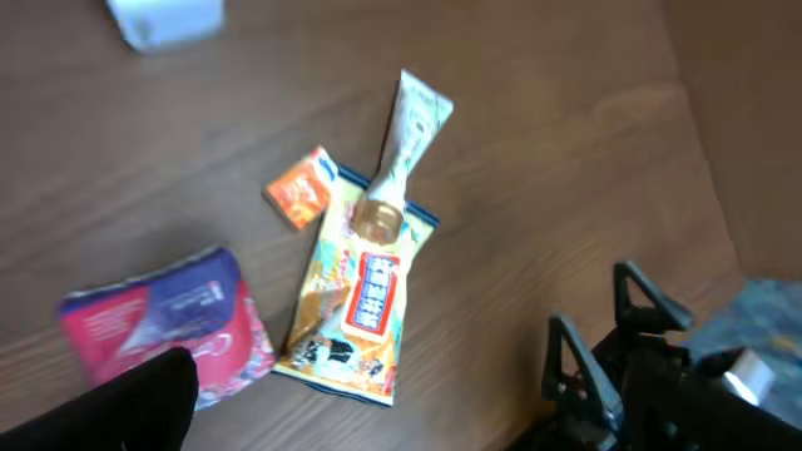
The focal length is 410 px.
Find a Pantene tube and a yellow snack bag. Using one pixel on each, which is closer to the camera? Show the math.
Pantene tube: at (421, 112), depth ≈ 47.0 cm
Yellow snack bag: at (343, 345), depth ≈ 39.8 cm
Depths: 39.8 < 47.0
Answer: yellow snack bag
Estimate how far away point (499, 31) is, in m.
0.566
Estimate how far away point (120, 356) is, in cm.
31.5
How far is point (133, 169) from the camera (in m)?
0.375
